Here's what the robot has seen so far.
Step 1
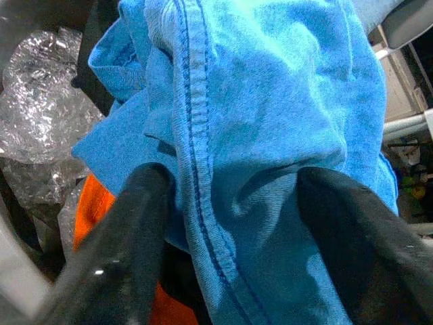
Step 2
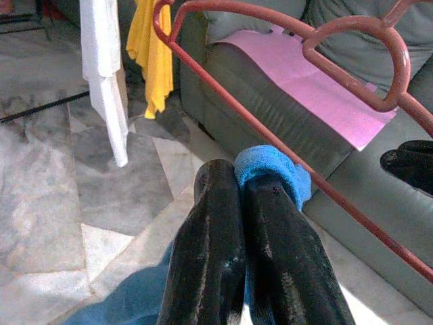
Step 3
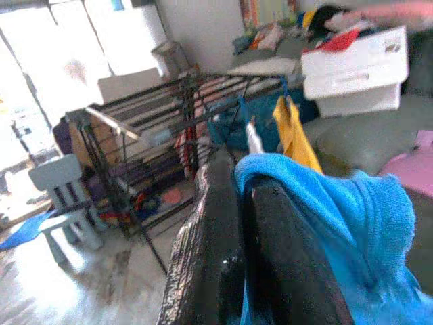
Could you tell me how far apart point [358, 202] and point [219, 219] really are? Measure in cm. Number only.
6
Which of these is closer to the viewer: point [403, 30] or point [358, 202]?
point [358, 202]
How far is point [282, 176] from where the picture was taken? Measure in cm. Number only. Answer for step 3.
9
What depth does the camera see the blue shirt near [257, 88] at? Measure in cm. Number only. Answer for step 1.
9
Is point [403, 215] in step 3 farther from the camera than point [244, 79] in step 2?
No
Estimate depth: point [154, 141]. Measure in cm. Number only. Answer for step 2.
112
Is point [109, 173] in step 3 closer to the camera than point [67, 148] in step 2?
No
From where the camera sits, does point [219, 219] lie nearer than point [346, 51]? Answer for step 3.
Yes
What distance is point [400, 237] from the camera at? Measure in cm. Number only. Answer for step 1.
6
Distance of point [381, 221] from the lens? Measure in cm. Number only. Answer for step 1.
6
